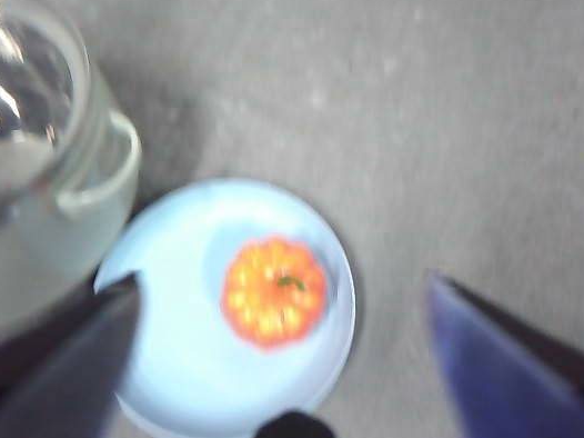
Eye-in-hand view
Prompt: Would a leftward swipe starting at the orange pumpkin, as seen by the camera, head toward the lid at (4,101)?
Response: yes

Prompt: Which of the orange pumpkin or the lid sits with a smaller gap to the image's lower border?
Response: the orange pumpkin

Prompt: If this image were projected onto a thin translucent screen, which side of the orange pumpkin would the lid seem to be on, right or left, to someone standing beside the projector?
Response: left

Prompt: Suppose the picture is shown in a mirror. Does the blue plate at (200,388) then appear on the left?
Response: no

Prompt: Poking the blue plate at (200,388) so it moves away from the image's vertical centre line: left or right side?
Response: right

